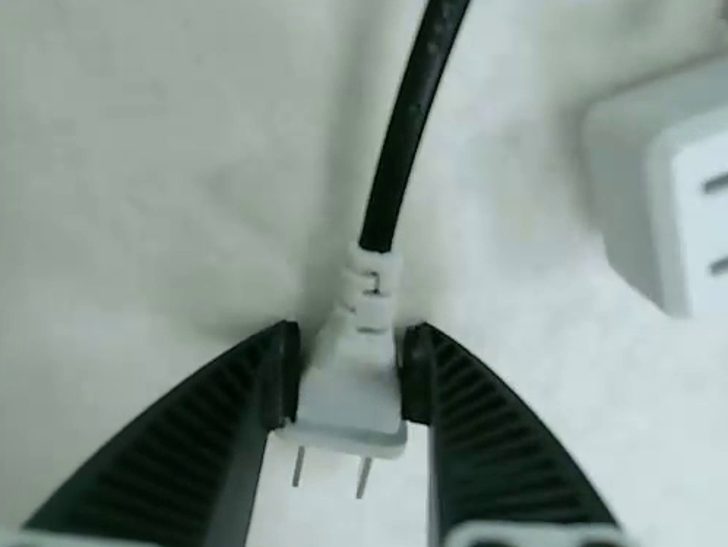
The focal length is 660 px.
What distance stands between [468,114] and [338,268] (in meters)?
0.034

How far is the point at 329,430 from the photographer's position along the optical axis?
122 mm

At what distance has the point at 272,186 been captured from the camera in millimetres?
108

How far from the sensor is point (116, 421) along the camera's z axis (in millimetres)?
130

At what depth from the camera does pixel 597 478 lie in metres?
0.139

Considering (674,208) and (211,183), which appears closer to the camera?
(674,208)

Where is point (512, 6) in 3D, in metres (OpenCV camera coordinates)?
(0.021, -0.038, 0.096)

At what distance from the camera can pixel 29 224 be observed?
0.361 feet

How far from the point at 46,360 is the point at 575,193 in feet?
0.327

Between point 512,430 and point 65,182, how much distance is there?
0.265 ft

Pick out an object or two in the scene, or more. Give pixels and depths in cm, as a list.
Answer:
- two-prong plug (357,397): 12.0 cm
- outlet socket (702,199): 8.5 cm

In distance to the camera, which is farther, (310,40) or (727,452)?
(727,452)

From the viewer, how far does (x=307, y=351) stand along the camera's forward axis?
0.124 meters

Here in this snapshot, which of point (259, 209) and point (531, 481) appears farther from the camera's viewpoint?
point (259, 209)

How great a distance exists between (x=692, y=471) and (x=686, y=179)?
81 mm

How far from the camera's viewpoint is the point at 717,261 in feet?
0.293

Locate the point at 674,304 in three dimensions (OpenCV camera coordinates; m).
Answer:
(0.043, 0.004, 0.094)

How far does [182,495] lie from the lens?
3.43 inches
